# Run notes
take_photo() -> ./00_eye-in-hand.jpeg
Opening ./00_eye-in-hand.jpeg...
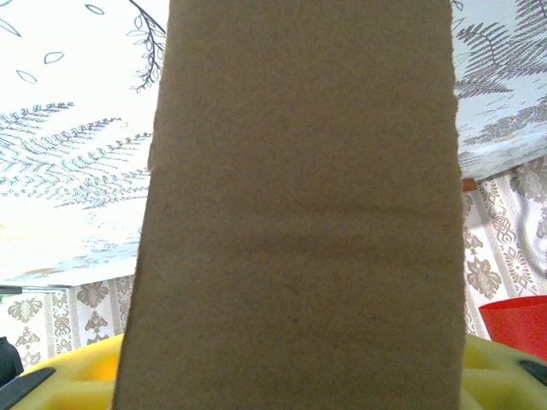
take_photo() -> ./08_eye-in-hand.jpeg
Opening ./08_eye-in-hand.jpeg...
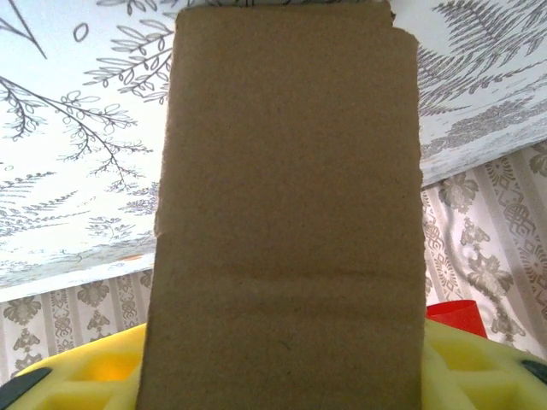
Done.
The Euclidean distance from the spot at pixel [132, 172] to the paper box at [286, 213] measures 11.8cm.
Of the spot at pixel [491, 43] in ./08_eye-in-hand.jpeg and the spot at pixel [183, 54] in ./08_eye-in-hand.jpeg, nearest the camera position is the spot at pixel [183, 54] in ./08_eye-in-hand.jpeg.
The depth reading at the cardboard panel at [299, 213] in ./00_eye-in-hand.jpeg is 6.1cm.
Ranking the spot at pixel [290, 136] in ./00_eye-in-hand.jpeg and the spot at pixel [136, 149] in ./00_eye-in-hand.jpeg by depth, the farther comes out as the spot at pixel [136, 149] in ./00_eye-in-hand.jpeg.
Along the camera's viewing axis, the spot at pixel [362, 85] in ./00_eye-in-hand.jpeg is 6.4cm out.
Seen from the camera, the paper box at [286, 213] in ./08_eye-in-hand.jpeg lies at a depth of 6.4cm.
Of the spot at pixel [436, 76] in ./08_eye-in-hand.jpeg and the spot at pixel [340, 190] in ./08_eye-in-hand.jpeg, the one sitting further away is the spot at pixel [436, 76] in ./08_eye-in-hand.jpeg.
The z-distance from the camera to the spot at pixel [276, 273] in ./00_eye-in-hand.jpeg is 5.9cm.
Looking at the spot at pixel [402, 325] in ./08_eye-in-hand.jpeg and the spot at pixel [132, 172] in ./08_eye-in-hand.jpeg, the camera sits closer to the spot at pixel [402, 325] in ./08_eye-in-hand.jpeg.
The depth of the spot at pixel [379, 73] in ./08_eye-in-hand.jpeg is 6.9cm.
